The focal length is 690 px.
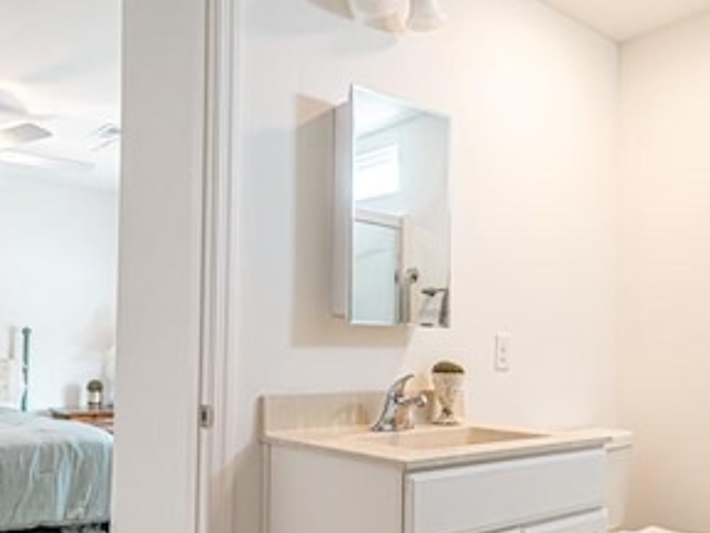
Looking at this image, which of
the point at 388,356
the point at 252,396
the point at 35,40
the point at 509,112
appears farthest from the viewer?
the point at 35,40

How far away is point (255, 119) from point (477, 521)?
113cm

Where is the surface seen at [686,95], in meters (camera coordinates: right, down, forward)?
(1.29, -0.65, 2.78)

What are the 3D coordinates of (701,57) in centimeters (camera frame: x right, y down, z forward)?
(132, -78, 276)

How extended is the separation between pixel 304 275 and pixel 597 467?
0.93 metres

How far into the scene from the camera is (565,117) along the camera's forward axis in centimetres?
275

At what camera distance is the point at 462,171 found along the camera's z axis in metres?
2.36

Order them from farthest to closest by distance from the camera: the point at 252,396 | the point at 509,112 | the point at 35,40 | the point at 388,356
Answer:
1. the point at 35,40
2. the point at 509,112
3. the point at 388,356
4. the point at 252,396

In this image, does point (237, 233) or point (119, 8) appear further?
point (119, 8)

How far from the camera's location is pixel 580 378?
2686 millimetres

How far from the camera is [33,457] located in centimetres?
362

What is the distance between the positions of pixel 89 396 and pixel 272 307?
4592 mm

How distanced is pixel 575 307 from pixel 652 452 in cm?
66

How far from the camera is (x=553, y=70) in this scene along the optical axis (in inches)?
107

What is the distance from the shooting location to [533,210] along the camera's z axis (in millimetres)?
2583

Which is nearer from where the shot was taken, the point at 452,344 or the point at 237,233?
the point at 237,233

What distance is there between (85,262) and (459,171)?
180 inches

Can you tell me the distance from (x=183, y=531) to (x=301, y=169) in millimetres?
1050

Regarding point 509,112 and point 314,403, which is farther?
point 509,112

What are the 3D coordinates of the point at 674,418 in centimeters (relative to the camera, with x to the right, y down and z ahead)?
(124, 60, 265)

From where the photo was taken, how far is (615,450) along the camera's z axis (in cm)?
243

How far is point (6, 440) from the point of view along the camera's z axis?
12.0 ft

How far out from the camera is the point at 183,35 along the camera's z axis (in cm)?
206
